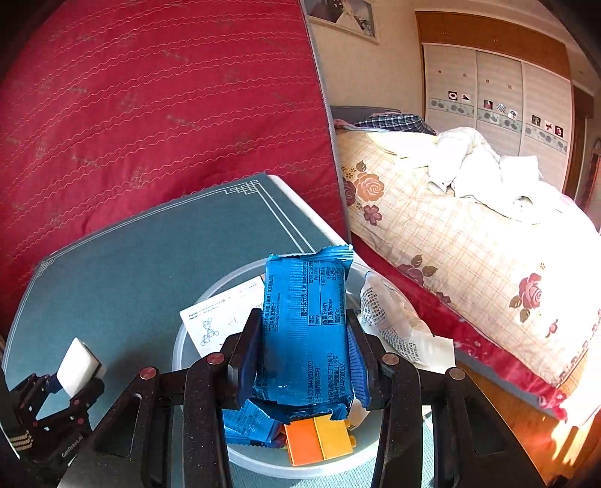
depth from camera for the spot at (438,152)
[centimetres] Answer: Estimated at 72.5 centimetres.
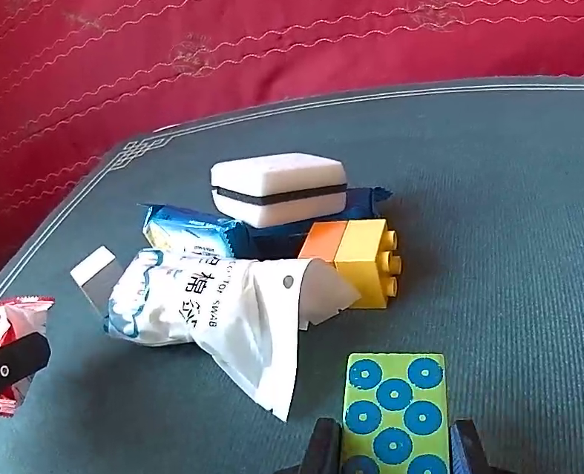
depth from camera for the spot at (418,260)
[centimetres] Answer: Estimated at 23.7 centimetres.
